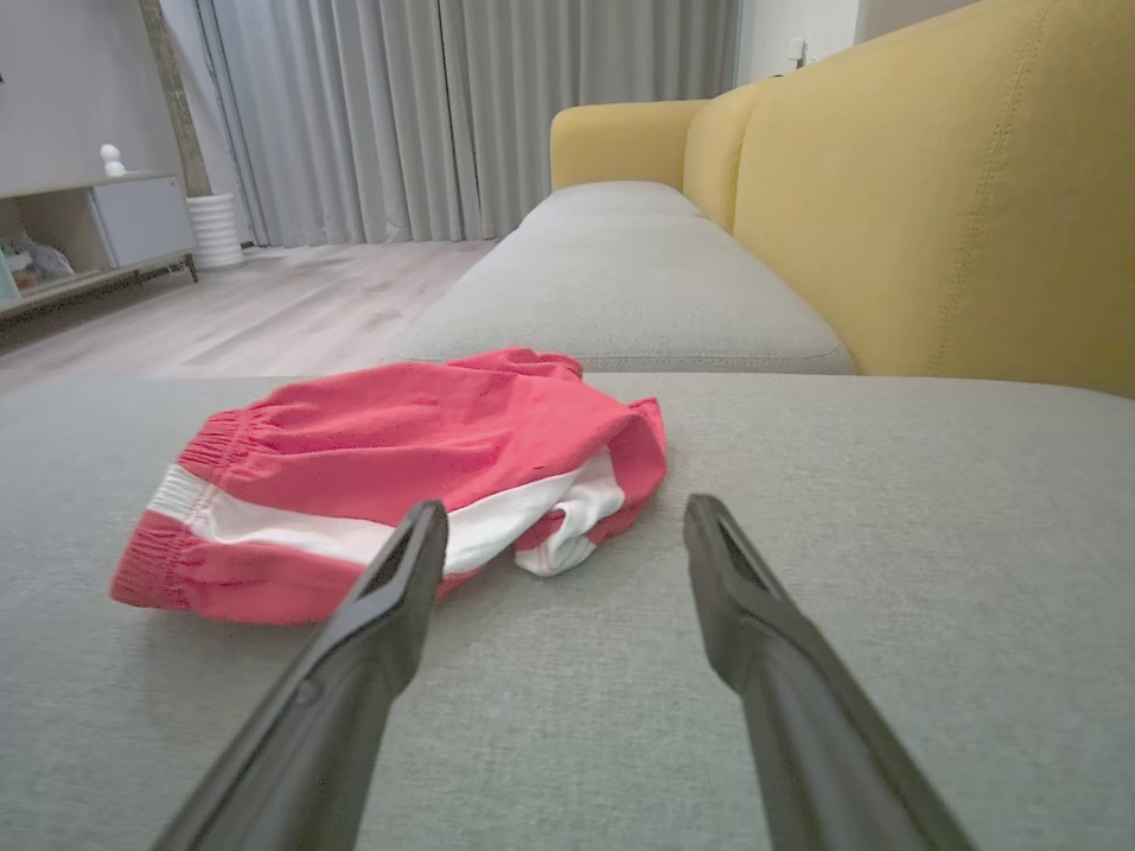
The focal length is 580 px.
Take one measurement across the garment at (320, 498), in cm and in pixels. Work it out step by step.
Physical size: about 21.4 cm
Opposite edges: (133, 535), (661, 432)
Size in the image = sqrt((661 - 133)^2 + (535 - 432)^2) = 538 px
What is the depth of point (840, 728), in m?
0.06
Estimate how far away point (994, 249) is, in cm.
51.7
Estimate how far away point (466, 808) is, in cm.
17.7
